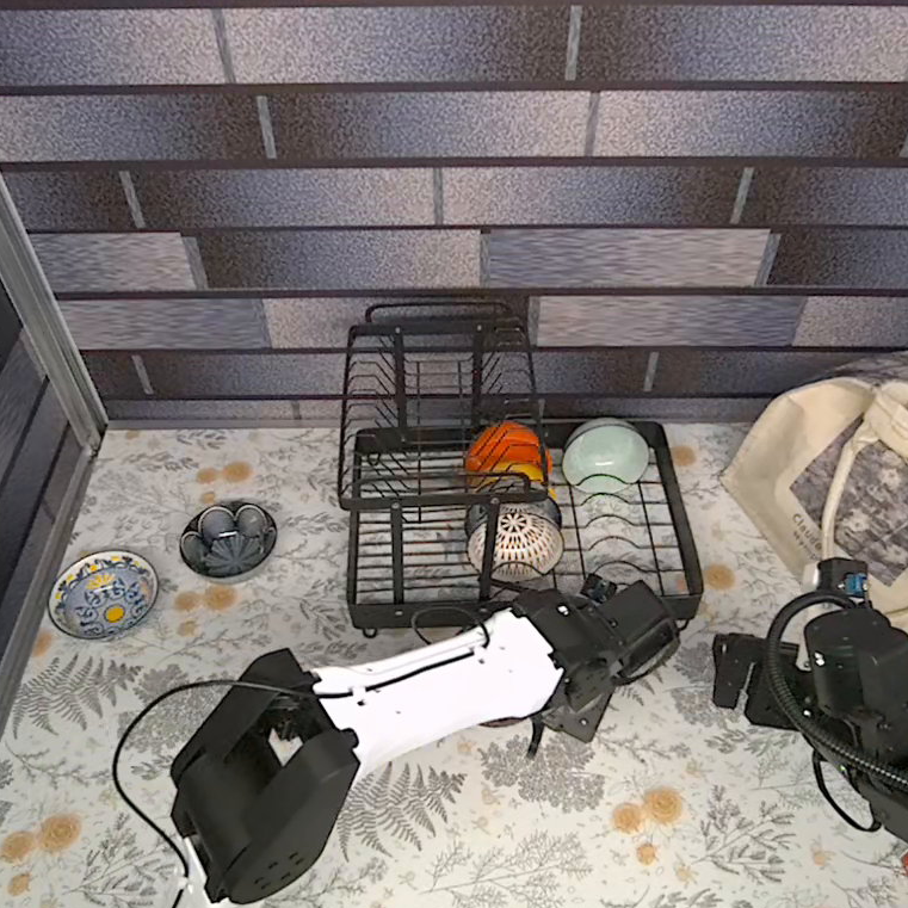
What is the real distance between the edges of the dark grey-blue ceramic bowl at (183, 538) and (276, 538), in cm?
11.4
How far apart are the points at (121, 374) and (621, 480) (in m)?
0.705
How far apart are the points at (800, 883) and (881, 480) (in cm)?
45.4
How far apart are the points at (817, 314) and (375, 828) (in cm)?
84.7
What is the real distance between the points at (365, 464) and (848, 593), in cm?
67.1
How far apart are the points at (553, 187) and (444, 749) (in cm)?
65.0
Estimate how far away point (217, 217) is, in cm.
102.9
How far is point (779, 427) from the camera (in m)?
1.048
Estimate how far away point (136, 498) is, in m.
1.155
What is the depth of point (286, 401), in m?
1.251
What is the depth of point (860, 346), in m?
1.191
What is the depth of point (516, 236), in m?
1.055
